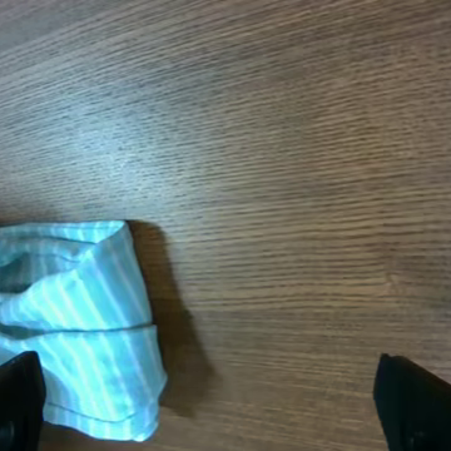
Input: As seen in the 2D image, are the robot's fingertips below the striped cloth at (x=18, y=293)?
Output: Yes.
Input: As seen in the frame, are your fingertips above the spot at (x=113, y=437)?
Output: Yes.
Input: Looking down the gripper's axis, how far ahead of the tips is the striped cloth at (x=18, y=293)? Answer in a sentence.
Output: Depth-wise, along the approach, the striped cloth at (x=18, y=293) lies in front of the fingers by 10.3 centimetres.
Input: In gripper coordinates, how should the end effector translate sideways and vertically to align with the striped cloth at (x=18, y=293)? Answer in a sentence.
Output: Move the gripper 10.5 centimetres to the left and 4.9 centimetres down.
